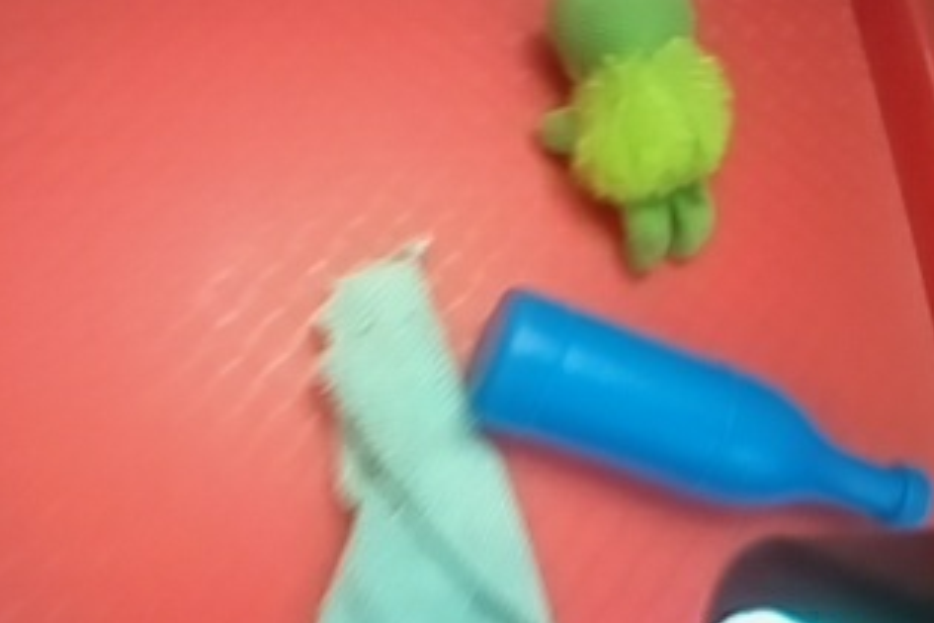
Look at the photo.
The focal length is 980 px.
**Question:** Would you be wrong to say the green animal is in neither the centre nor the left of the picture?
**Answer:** No.

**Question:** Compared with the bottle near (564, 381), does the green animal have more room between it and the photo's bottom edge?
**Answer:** Yes.

